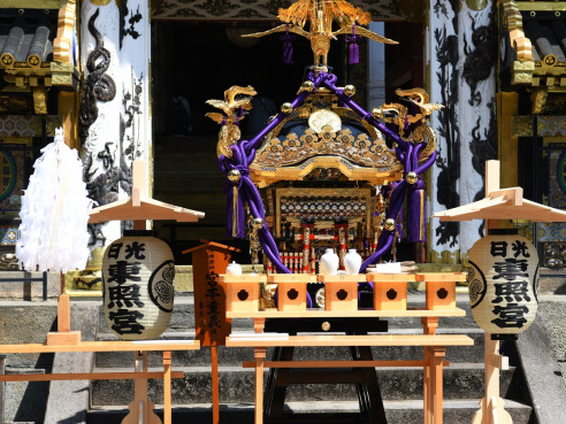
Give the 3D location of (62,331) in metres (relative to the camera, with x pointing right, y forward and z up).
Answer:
(-1.52, 7.39, -0.83)

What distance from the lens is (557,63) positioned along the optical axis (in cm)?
1152

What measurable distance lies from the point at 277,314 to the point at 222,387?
3.07m

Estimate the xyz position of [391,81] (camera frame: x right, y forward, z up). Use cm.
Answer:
(185, 1793, 224)

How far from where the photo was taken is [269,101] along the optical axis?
20.7 metres

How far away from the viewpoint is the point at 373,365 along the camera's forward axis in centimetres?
789

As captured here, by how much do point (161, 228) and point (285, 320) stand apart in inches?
368

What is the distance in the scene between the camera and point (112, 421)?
32.1 ft

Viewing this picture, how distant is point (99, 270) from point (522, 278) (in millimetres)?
5470

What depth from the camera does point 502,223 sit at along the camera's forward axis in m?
12.5

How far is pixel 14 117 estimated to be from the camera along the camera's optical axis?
493 inches

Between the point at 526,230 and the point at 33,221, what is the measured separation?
6.76 m

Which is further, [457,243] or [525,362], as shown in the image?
[457,243]

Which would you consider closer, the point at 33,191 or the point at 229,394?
the point at 33,191

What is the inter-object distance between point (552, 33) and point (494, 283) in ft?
15.7

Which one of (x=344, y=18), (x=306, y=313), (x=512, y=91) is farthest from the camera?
(x=512, y=91)

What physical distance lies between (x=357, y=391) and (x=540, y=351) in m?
2.16

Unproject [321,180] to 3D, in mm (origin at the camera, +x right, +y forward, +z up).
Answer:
(374, 10224, 301)

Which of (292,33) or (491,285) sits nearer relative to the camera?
(491,285)

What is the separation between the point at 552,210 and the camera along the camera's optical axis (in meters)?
8.43

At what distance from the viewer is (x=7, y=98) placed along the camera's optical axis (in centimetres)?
1245

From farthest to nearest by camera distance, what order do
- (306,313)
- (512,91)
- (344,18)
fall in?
(512,91) → (344,18) → (306,313)

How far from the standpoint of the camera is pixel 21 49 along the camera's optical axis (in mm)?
11744
